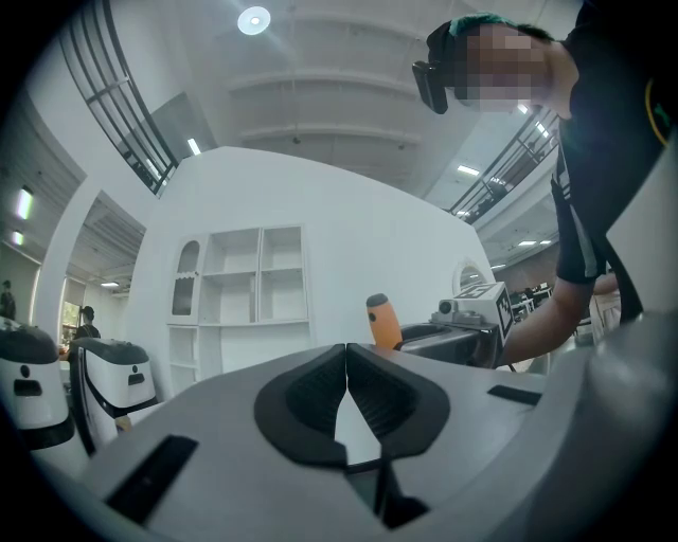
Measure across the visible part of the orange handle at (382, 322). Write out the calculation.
Actual span ≈ 2.6 cm
Edges: (370, 326), (397, 318)
Apparent span = √((397 - 370)² + (326 - 318)²) = 28 px
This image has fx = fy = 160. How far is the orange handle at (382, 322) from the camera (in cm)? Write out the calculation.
Depth = focal length · actual span / apparent span = 160 · 2.6 / 28 = 14.9 cm
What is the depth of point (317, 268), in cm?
124.6
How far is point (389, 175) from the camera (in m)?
4.901
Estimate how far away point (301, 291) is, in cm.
116.0
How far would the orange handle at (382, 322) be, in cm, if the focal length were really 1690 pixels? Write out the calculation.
Depth = focal length · actual span / apparent span = 1690 · 2.6 / 28 = 156.9 cm
